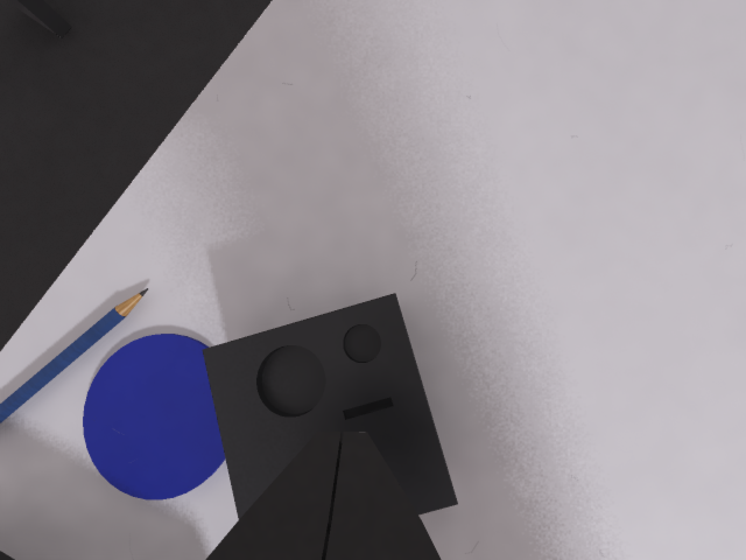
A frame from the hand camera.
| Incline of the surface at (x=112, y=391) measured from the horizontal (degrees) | 0 |
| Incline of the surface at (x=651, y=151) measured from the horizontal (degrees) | 0 |
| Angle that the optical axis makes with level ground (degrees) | 81 |
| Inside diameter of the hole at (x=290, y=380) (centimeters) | 3 |
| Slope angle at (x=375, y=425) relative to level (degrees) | 0 |
